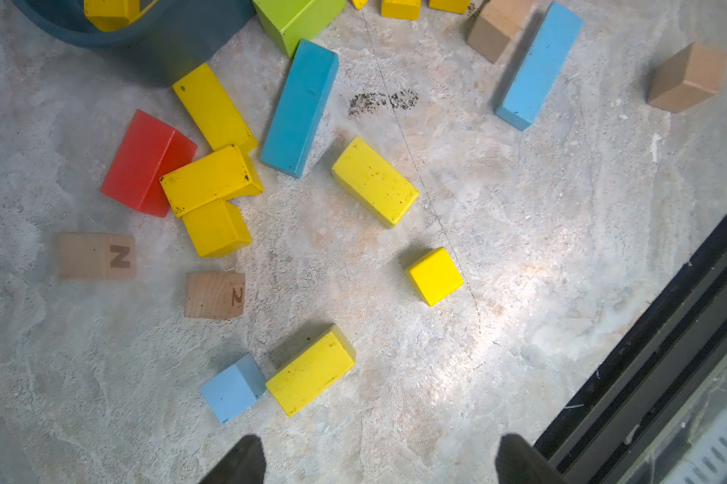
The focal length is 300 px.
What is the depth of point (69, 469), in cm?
23.2
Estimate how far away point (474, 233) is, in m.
0.245
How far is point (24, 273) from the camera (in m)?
0.228
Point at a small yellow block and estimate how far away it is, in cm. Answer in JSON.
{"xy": [327, 359], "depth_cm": 21.1}
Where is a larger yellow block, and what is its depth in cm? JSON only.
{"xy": [365, 174], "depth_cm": 21.0}
